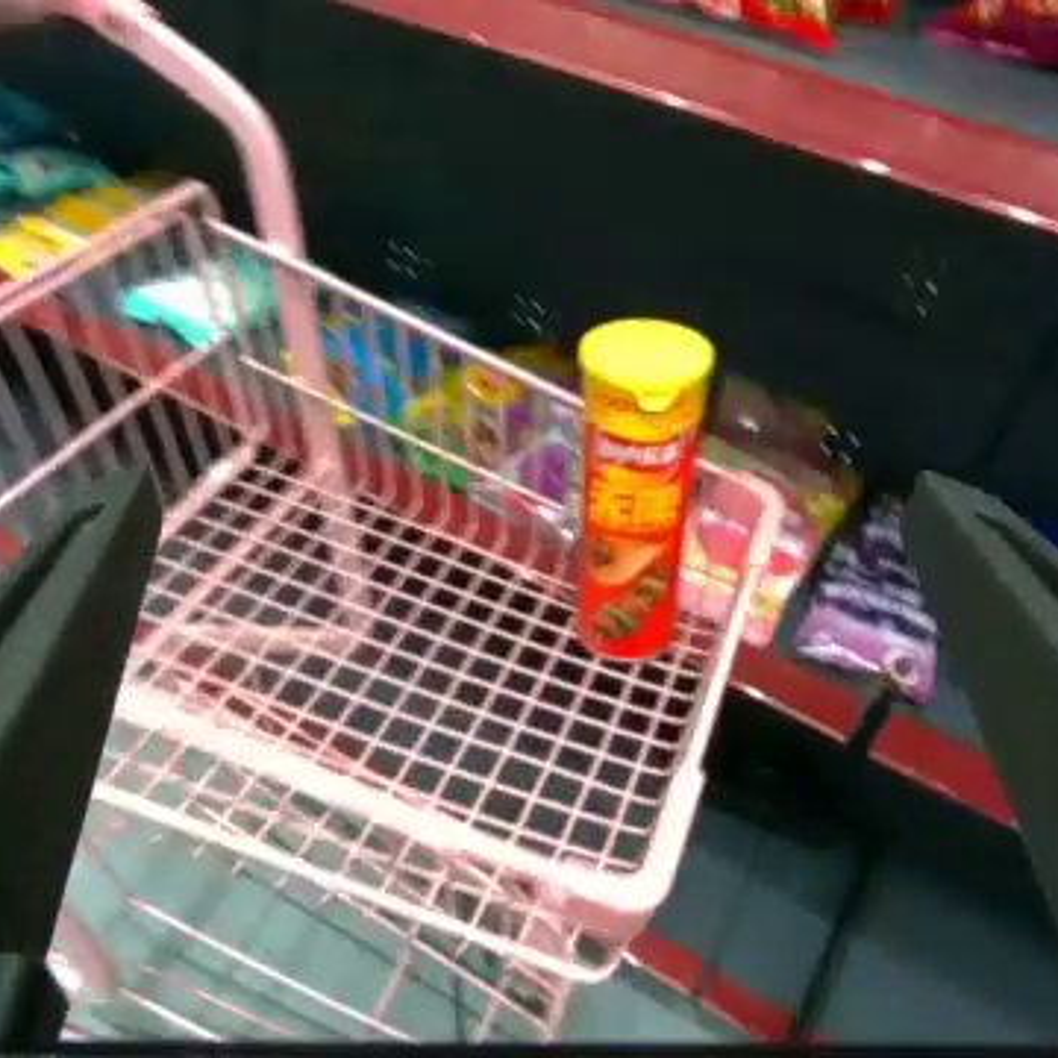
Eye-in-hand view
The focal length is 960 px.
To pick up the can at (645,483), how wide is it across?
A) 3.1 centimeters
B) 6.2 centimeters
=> B)
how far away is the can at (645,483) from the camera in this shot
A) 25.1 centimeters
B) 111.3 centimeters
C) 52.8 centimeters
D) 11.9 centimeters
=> C)
